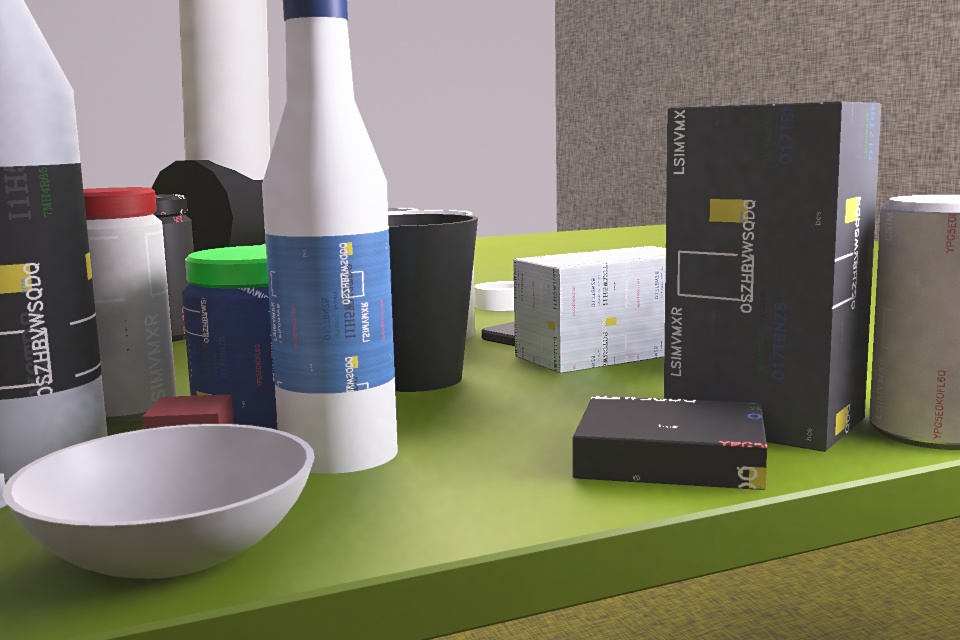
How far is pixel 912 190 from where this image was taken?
3734 mm

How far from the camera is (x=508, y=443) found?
51.2cm

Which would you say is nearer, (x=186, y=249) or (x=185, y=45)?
(x=186, y=249)

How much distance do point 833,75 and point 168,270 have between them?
3.773 meters

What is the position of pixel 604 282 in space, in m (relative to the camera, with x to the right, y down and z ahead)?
(0.084, -0.025, 0.660)

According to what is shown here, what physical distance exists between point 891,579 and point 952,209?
1.610m

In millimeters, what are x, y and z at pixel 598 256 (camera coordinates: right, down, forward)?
(84, -45, 695)

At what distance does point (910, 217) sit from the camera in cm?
47.5

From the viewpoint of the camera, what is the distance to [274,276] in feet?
1.529

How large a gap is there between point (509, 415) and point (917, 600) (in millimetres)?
1520

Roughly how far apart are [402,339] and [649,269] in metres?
0.185

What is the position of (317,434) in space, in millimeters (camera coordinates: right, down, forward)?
(-78, 55, 470)

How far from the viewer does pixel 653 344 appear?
689 millimetres

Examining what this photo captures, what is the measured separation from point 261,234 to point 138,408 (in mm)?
354

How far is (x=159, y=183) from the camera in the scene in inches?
34.68

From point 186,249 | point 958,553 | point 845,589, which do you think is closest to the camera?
point 186,249

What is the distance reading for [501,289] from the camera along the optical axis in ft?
2.922

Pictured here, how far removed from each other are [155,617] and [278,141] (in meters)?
0.225

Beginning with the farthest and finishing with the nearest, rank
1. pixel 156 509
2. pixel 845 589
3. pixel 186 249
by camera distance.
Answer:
pixel 845 589
pixel 186 249
pixel 156 509

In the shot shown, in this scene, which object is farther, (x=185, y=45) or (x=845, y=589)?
(x=845, y=589)

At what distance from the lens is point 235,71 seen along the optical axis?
85.9cm

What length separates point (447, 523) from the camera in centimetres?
40.9
